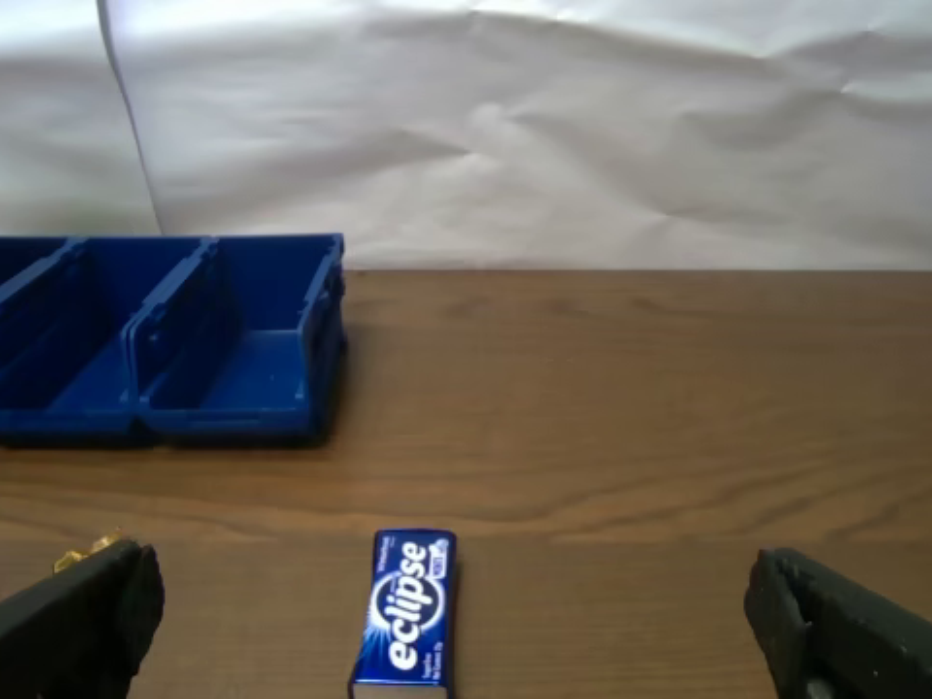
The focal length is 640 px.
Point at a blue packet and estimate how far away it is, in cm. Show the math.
Pixel: (406, 647)
Endpoints: (368, 612), (451, 615)
Apparent size = sqrt((451 - 368)^2 + (615 - 612)^2) = 83 px
Real size ≈ 3.4 cm
Distance = focal length * real size / apparent size = 640 * 3.4 / 83 = 26.2 cm
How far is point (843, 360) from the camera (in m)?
0.474
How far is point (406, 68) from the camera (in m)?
0.523
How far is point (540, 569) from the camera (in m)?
0.308
